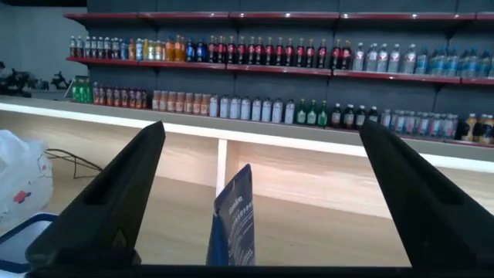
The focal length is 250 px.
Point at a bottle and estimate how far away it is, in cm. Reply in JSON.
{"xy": [383, 57], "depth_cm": 172.2}
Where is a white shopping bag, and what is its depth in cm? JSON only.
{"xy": [26, 177], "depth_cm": 50.7}
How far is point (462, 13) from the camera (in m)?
1.717
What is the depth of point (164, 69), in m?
2.398
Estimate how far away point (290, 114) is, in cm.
211.6
